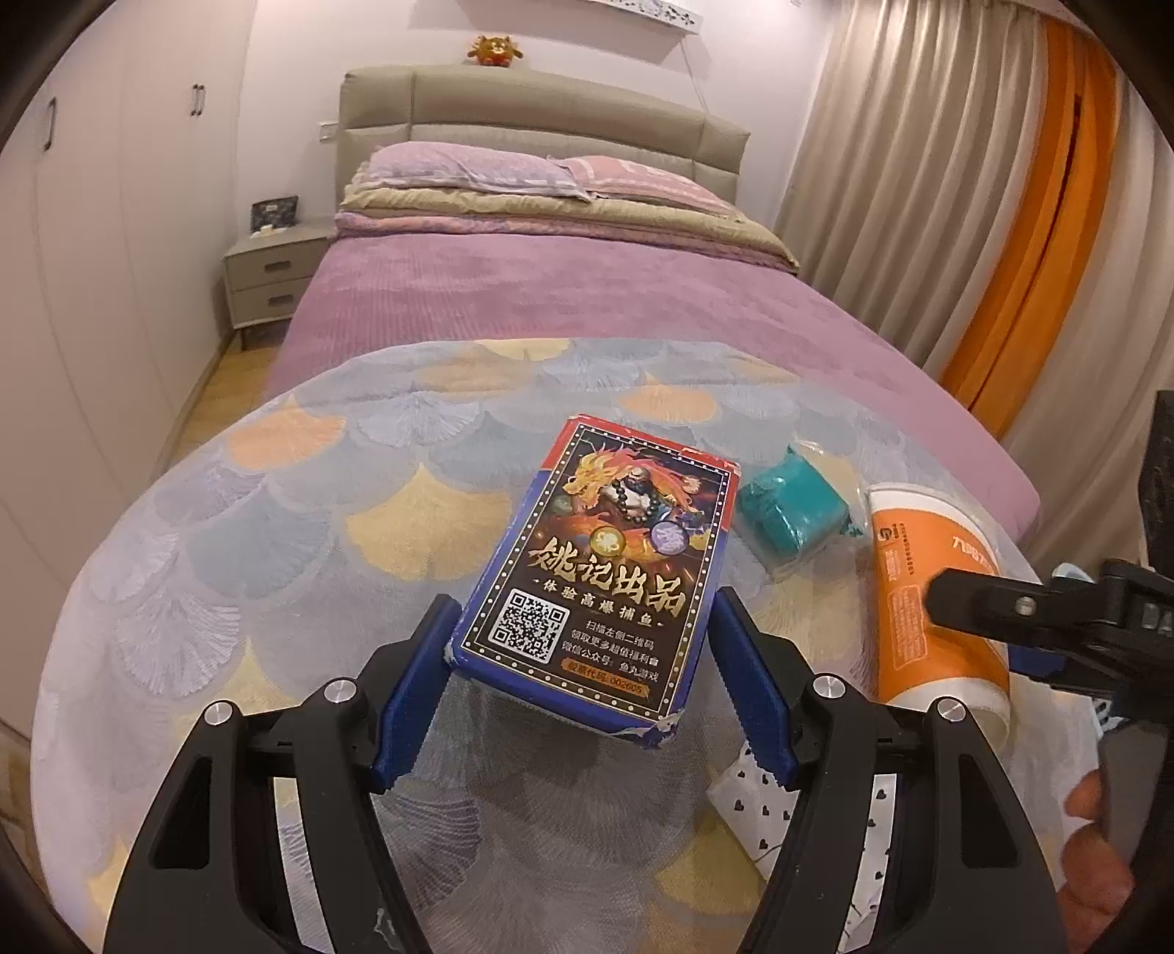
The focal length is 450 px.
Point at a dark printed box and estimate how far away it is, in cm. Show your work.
Pixel: (585, 617)
Edge pixels: (503, 540), (708, 611)
Size in the image = sqrt((708 - 503)**2 + (611 - 540)**2) = 217 px
Actual size ~ 5.8 cm
Distance from the camera = focal length * actual size / size in the image = 450 * 5.8 / 217 = 12.0 cm
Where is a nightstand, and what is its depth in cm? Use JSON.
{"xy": [271, 269], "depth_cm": 126.7}
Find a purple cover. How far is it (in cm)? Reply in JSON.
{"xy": [389, 289], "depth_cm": 75.4}
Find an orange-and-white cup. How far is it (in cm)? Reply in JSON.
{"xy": [923, 534], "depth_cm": 14.5}
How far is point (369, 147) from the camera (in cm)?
119.4
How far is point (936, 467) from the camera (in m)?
0.278
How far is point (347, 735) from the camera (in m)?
0.062
